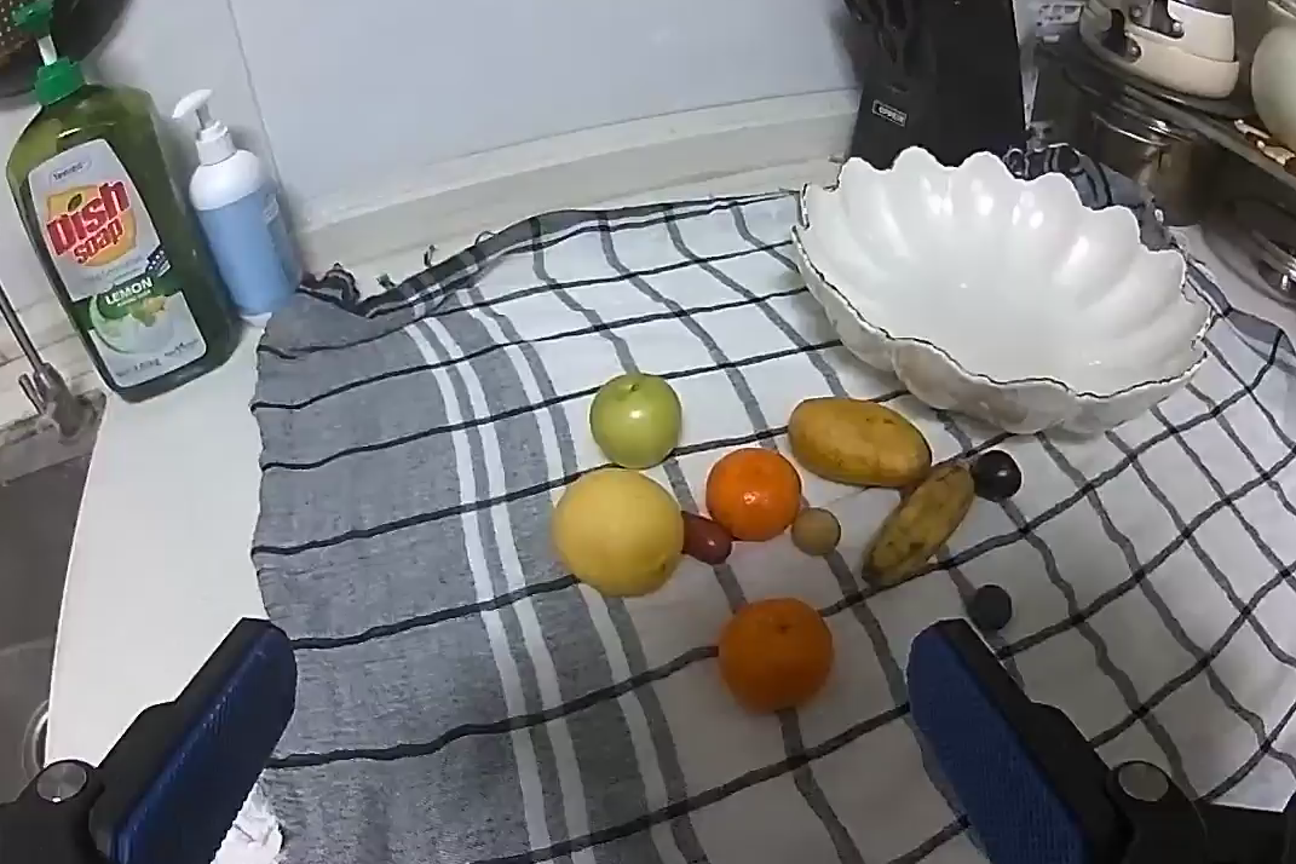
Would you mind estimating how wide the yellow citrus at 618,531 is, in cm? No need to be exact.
Around 6 cm
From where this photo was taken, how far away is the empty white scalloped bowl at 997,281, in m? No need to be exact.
Around 0.49 m
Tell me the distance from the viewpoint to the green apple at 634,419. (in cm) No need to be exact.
Around 37 cm
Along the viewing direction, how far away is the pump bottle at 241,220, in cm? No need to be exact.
Around 47 cm
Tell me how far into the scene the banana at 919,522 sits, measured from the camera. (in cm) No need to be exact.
Around 32 cm
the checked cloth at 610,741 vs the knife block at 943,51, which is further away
The knife block
